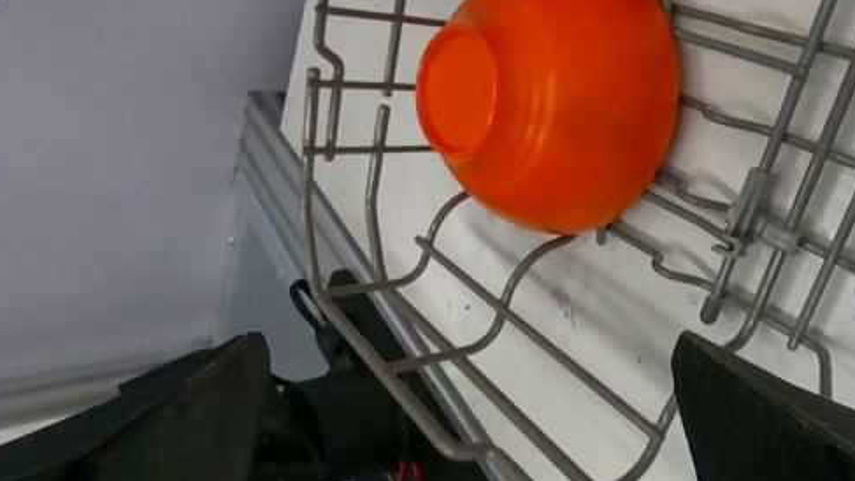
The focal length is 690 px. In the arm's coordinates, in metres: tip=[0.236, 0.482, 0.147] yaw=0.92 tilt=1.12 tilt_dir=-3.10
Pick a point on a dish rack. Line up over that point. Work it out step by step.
Dish rack: pixel (819, 206)
Going straight down, the gripper lands at: (776, 276)
Offset right in the image ≈ 0.012 m
Offset up in the image ≈ 0.023 m
Image right, in the arm's axes = (cos(yaw), sin(yaw)) = (cos(0.92), sin(0.92)) = (0.606, 0.796)
Image up, in the arm's axes = (-sin(yaw), cos(yaw)) = (-0.796, 0.606)
Move = offset right × image right + offset up × image up = 0.012 × (0.606, 0.796) + 0.023 × (-0.796, 0.606) = (-0.011, 0.023) m
New position = tip + move = (0.236, 0.482) + (-0.011, 0.023) = (0.225, 0.505) m
Distance to move = √((-0.011)² + 0.023²) = 0.025 m
Lined up to begin with (within 0.02 m)? 0.025 ≥ 0.02, so no
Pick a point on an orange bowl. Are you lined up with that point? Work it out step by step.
Orange bowl: pixel (546, 86)
Going straight down, the gripper lands at: (776, 276)
Offset right in the image ≈ -0.052 m
Offset up in the image ≈ 0.061 m
Image right, in the arm's axes = (cos(yaw), sin(yaw)) = (cos(0.92), sin(0.92)) = (0.606, 0.796)
Image up, in the arm's axes = (-sin(yaw), cos(yaw)) = (-0.796, 0.606)
Move = offset right × image right + offset up × image up = -0.052 × (0.606, 0.796) + 0.061 × (-0.796, 0.606) = (-0.080, -0.004) m
New position = tip + move = (0.236, 0.482) + (-0.080, -0.004) = (0.156, 0.478) m
Distance to move = √((-0.080)² + (-0.004)²) = 0.080 m
Lined up (within 0.02 m)? 0.080 ≥ 0.02, so no
